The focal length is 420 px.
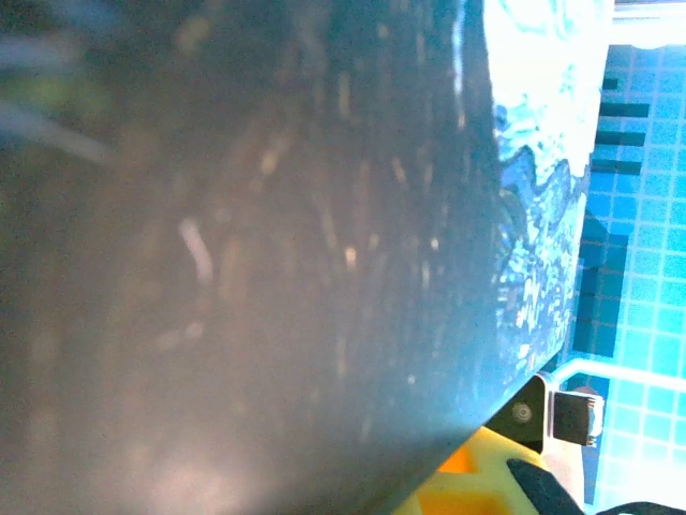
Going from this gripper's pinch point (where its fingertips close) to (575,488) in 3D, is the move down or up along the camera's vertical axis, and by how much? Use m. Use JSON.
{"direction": "down", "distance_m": 0.077}

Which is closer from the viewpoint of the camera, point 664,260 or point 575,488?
point 575,488

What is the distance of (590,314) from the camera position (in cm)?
59.3

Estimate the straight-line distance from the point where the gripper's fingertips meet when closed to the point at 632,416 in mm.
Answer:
642

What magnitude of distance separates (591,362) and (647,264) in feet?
0.517

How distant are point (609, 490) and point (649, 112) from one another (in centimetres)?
53.6

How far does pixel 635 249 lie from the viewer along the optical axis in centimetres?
58.5

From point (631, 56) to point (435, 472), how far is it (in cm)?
76.4

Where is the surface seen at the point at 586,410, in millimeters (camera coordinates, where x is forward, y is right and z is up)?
(206, 122, -76)

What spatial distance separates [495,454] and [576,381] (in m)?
0.628

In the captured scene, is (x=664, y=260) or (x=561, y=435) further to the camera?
(x=664, y=260)

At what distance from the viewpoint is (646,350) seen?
567 millimetres

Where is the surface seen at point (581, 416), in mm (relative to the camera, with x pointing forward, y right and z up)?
(206, 119, -79)

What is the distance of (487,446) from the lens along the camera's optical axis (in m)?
0.064

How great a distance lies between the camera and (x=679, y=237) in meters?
0.571

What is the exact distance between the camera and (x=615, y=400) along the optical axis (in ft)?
1.877

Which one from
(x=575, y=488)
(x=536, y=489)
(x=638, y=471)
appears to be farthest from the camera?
(x=638, y=471)

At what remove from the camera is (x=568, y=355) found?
596 millimetres

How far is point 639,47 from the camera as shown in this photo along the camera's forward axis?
0.608 meters

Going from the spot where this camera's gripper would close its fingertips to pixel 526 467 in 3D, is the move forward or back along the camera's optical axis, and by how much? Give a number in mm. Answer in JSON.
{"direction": "back", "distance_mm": 34}

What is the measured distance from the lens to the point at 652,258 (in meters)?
0.578

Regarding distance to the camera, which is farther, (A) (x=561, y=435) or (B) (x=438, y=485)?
(A) (x=561, y=435)

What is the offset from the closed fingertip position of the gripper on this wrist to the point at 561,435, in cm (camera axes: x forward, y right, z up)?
(11.3, 10.8, -5.5)

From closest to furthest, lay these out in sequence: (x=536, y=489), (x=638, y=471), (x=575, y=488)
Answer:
(x=536, y=489), (x=575, y=488), (x=638, y=471)

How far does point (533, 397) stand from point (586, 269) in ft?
1.541

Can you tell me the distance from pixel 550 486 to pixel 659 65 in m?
0.759

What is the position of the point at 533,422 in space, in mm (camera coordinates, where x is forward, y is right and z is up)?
(208, 96, -83)
